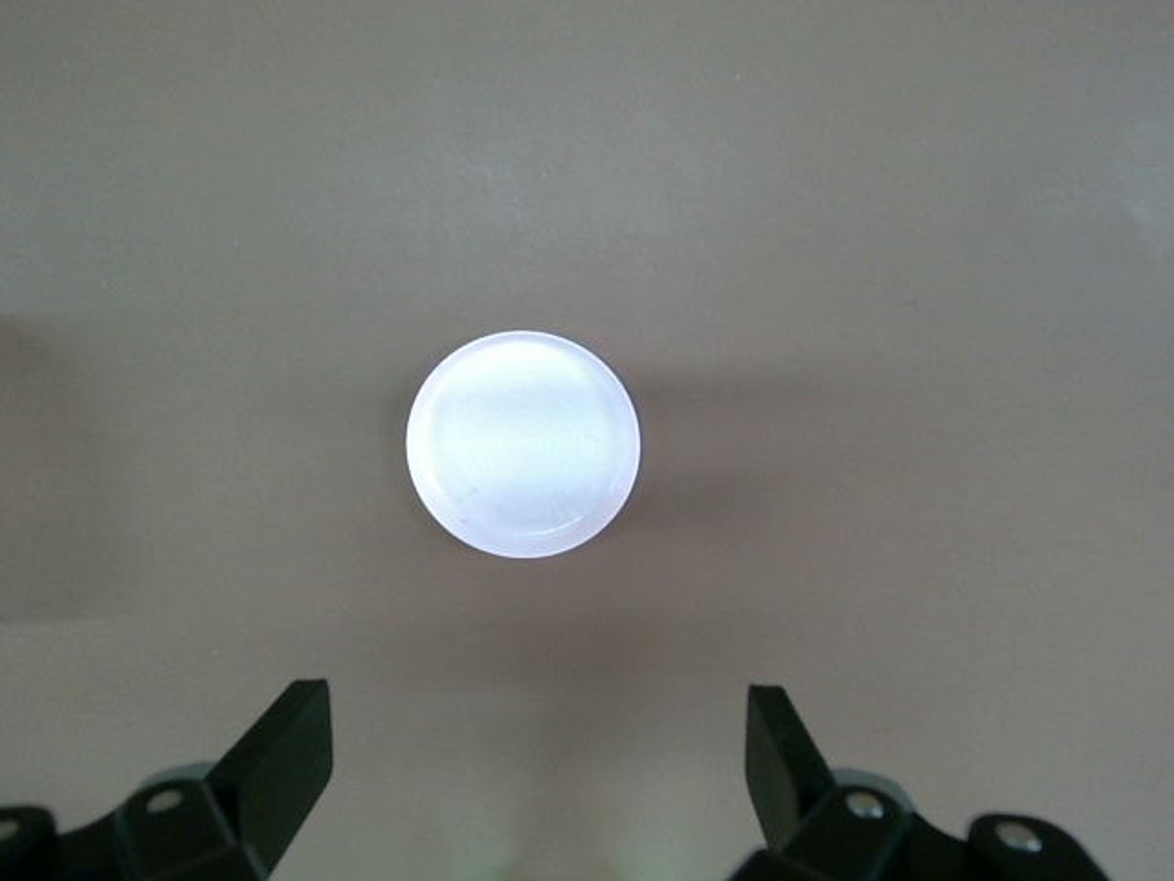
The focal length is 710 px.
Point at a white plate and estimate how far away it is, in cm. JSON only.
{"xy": [523, 430], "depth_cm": 57.3}
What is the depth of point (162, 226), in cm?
53.5
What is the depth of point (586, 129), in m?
0.528
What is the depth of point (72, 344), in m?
0.552
